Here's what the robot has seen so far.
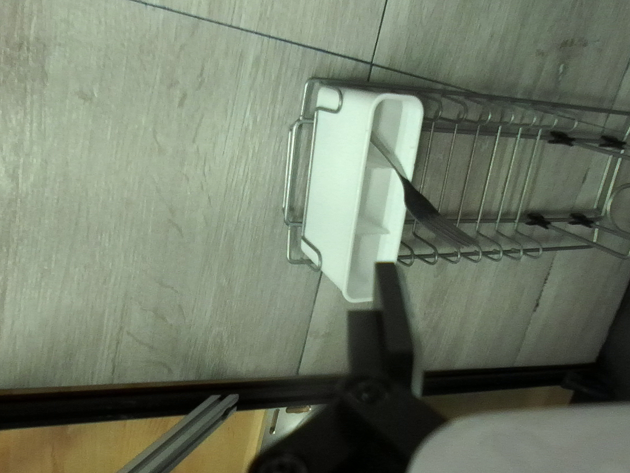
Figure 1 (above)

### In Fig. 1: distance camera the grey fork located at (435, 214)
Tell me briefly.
Looks like 16 inches.

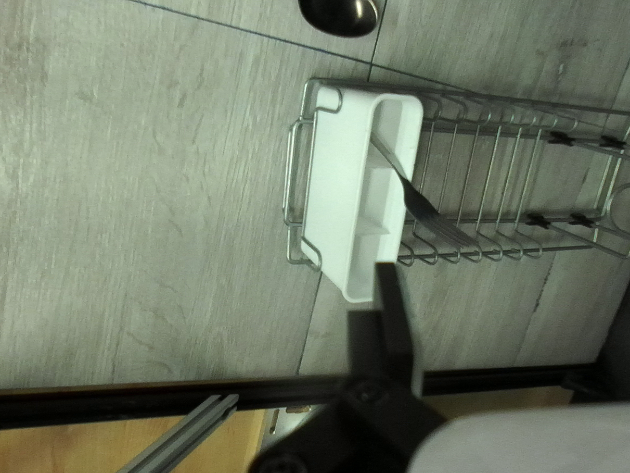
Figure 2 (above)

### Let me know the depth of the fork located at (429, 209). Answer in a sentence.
The depth is 16 inches.

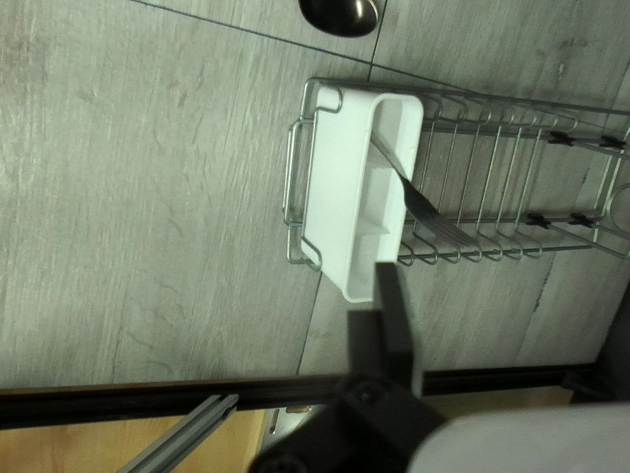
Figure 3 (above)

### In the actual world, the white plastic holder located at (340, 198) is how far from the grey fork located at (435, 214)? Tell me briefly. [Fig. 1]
About 3 inches apart.

